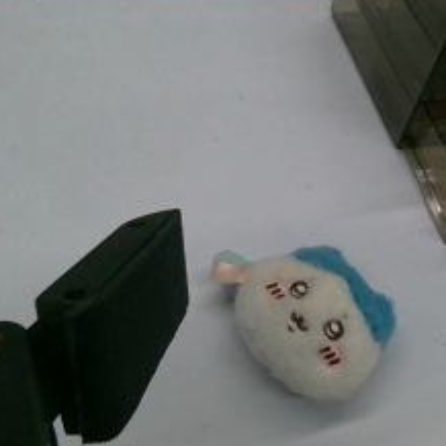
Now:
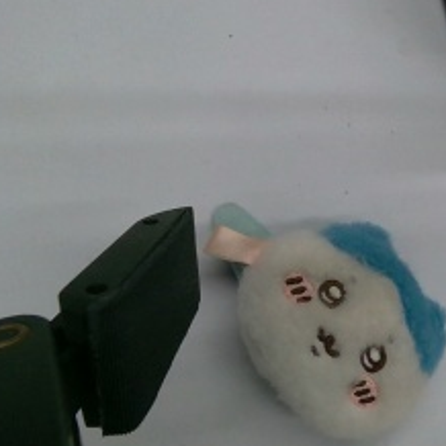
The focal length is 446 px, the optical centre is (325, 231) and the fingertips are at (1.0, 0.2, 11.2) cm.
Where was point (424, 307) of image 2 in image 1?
[370, 295]
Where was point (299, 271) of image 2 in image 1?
[275, 278]
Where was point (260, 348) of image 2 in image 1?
[252, 335]
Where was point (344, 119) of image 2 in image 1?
[305, 183]
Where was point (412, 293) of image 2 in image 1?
[359, 285]
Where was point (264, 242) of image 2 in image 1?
[250, 266]
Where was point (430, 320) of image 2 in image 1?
[377, 304]
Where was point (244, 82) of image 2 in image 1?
[228, 168]
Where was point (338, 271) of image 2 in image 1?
[301, 274]
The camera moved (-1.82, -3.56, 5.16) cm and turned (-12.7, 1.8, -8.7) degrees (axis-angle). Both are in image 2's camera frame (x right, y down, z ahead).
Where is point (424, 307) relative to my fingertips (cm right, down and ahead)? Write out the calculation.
In image 1: (370, 295)
Lens distortion: small
With the camera's turn undone = (370, 295) rotated by (12.7, -1.8, 8.7) degrees = (353, 201)
Parallax in y = 201 - 307 = -106 px
Pixels from centre = 201 - 231 = -30 px
Depth = (focal length · move down - pixels from centre · move ahead) / parallax = (446 · (-3.56) - (-30) · 5.16) / (-106) = (-1587.76 - (-154.8)) / (-106) = -1432.96 / (-106) = 13.5 cm
Right of the camera = (x - centre x) · depth / focal length = (424 - 325) · 13.5 / 446 = 3.0 cm
Down from the camera = (y - centre y) · depth / focal length = (307 - 231) · 13.5 / 446 = 2.3 cm
Offset = (right, down, depth) - fingertips = (3.0, 2.3, 13.5) - (1.0, 0.2, 11.2) = (2.0, 2.1, 2.3) cm
Between the fingers? no
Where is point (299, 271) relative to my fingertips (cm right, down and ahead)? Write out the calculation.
In image 1: (275, 278)
Lens distortion: small
With the camera's turn undone = (275, 278) rotated by (12.7, -1.8, 8.7) degrees = (262, 170)
Parallax in y = 170 - 271 = -101 px
Pixels from centre = 170 - 231 = -61 px
Depth = (focal length · move down - pixels from centre · move ahead) / parallax = (446 · (-3.56) - (-61) · 5.16) / (-101) = (-1587.76 - (-314.76)) / (-101) = -1273 / (-101) = 12.6 cm
Right of the camera = (x - centre x) · depth / focal length = (299 - 325) · 12.6 / 446 = -0.7 cm
Down from the camera = (y - centre y) · depth / focal length = (271 - 231) · 12.6 / 446 = 1.1 cm
Offset = (right, down, depth) - fingertips = (-0.7, 1.1, 12.6) - (1.0, 0.2, 11.2) = (-1.7, 0.9, 1.4) cm
Between the fingers? maybe
